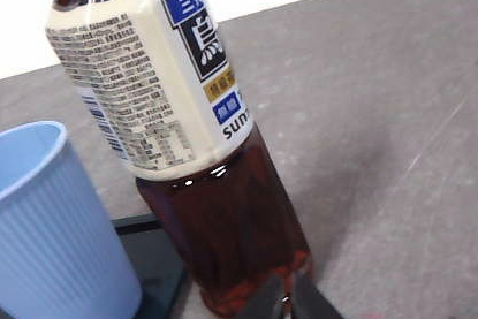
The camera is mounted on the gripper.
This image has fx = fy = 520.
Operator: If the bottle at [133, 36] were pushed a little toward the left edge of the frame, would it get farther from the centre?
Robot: Yes
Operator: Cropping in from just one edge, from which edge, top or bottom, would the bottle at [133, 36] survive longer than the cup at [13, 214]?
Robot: Bottom
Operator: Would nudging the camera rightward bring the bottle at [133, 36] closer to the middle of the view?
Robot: No
